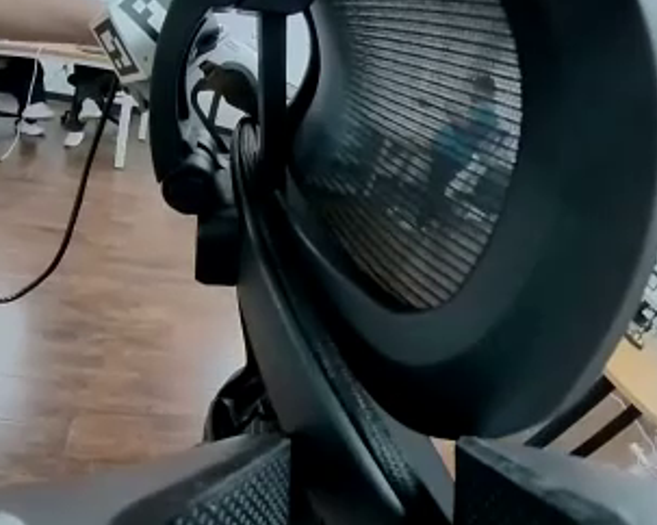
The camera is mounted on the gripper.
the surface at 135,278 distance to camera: 150.9 centimetres
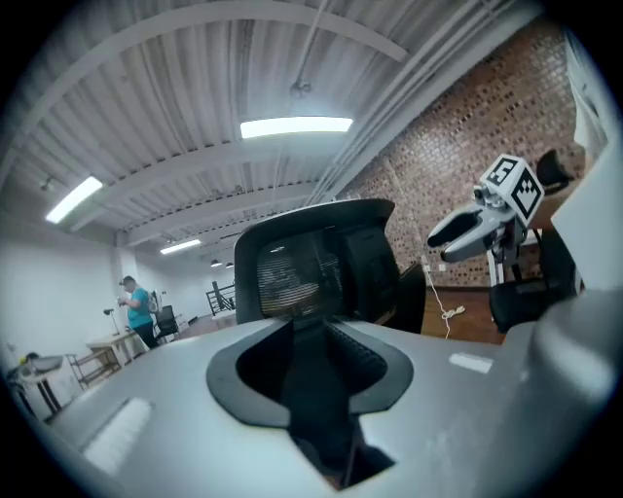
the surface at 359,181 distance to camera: 285.4 centimetres
